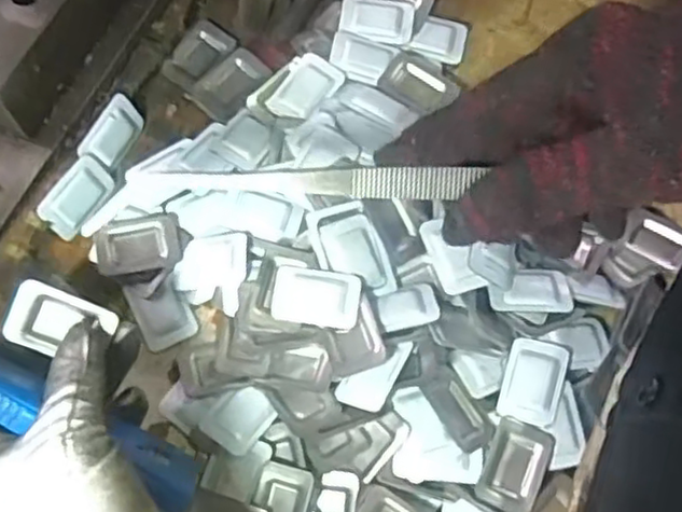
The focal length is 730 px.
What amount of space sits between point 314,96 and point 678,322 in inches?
8.23

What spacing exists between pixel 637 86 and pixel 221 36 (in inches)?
9.16

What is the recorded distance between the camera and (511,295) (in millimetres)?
358

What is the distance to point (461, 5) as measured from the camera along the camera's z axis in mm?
430

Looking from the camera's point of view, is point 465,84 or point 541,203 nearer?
point 541,203

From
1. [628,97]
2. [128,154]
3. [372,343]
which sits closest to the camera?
[628,97]

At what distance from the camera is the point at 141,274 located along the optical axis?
1.171ft

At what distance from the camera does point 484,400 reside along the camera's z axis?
0.35 m

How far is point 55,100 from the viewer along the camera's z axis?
36.0cm

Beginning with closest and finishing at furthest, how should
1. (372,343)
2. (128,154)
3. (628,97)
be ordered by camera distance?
(628,97) → (372,343) → (128,154)

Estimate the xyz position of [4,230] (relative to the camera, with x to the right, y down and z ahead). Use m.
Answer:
(-0.162, -0.012, 0.347)

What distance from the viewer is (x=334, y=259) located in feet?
1.16

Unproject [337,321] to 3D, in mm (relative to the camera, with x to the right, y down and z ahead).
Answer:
(-2, 31, 340)

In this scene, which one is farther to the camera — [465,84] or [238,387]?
[465,84]

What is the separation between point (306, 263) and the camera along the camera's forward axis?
35.2 centimetres

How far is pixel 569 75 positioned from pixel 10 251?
0.853 ft

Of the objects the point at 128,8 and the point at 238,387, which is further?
the point at 128,8

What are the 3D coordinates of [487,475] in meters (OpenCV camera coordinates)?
(0.066, 0.100, 0.329)

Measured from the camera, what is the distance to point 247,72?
0.40 metres

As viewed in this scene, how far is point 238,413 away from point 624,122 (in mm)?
203

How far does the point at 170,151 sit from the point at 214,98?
3.9 centimetres

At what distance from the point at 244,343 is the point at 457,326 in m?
0.10

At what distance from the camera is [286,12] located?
1.319ft
